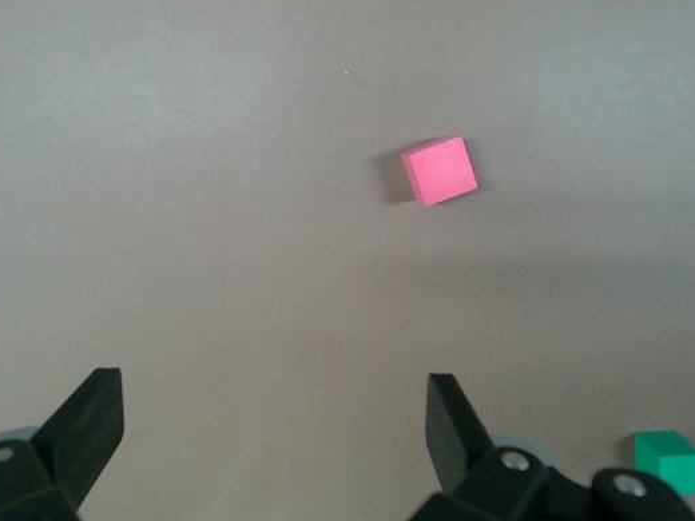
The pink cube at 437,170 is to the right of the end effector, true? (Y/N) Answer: Y
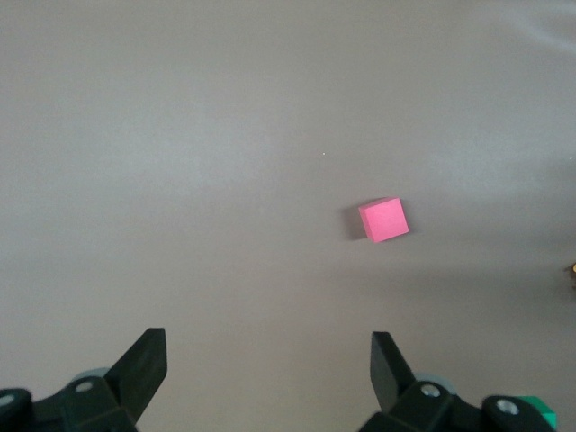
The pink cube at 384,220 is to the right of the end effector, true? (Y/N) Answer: Y
